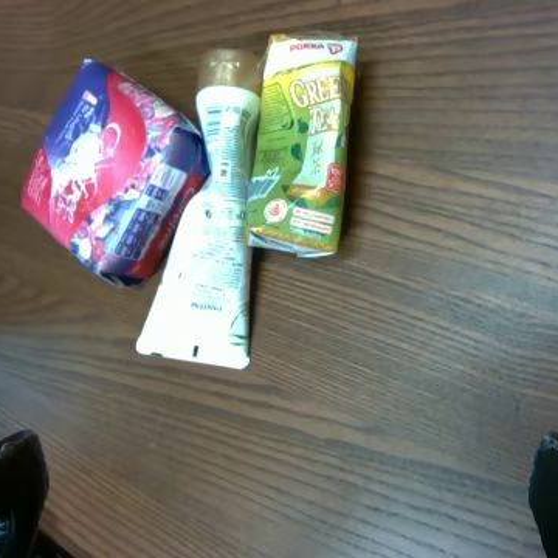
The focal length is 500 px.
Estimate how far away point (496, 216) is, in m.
0.287
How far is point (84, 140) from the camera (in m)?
0.362
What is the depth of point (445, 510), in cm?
28.8
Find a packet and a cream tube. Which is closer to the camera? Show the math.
Packet: pixel (309, 76), depth ~ 29.4 cm
Cream tube: pixel (194, 330), depth ~ 34.1 cm
Comparison: 29.4 < 34.1
Closer: packet
